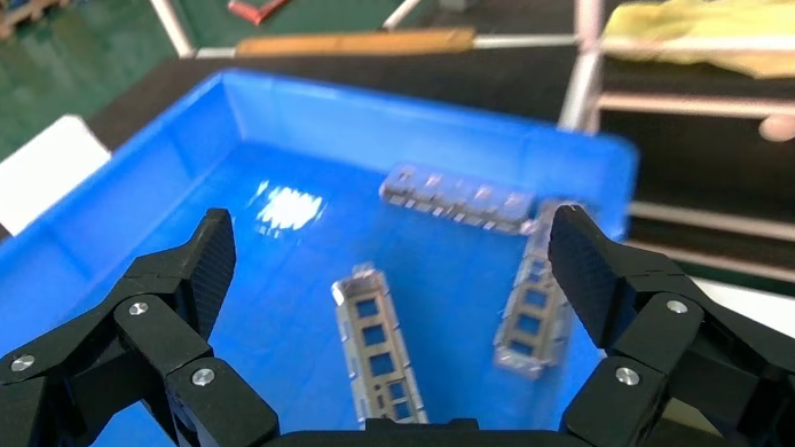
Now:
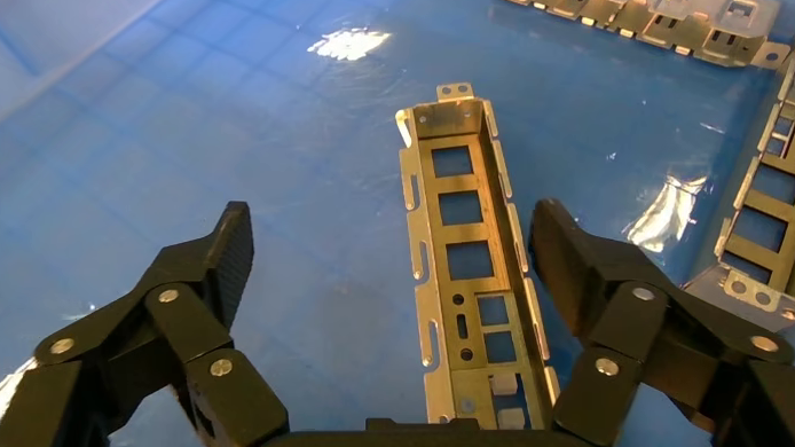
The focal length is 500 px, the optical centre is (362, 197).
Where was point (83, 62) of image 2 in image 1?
[119, 264]
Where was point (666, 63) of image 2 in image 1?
[481, 234]
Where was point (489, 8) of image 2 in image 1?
[381, 207]
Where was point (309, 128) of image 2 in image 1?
[280, 296]
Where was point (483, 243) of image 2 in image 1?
[388, 354]
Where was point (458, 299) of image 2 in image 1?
[377, 387]
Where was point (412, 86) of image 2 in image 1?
[340, 262]
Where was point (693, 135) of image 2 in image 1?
[496, 277]
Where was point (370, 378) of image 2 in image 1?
hidden
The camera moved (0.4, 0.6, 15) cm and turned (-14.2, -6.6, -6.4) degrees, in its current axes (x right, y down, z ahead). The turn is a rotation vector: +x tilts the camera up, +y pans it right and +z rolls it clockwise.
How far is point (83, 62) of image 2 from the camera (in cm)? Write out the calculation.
In image 1: (119, 264)
Lens distortion: small
Corrected for the turn = (119, 264) rotated by (14.2, 6.6, 6.4) degrees = (187, 116)
Parallax in x = 187 − 83 = 104 px
Pixels from centre = 187 − 362 = -175 px
Depth = (focal length × move right − pixels from centre × move ahead) / parallax = (500 × 0.4 − (-175) × 15) / 104 = (200 − (-2625)) / 104 = 2825 / 104 = 27.2 cm
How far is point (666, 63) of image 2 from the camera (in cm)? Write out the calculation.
In image 1: (481, 234)
Lens distortion: small
Corrected for the turn = (481, 234) rotated by (14.2, 6.6, 6.4) degrees = (547, 125)
Parallax in x = 547 − 666 = -119 px
Pixels from centre = 547 − 362 = 185 px
Depth = (focal length × move right − pixels from centre × move ahead) / parallax = (500 × 0.4 − 185 × 15) / (-119) = (200 − 2775) / (-119) = -2575 / (-119) = 21.6 cm
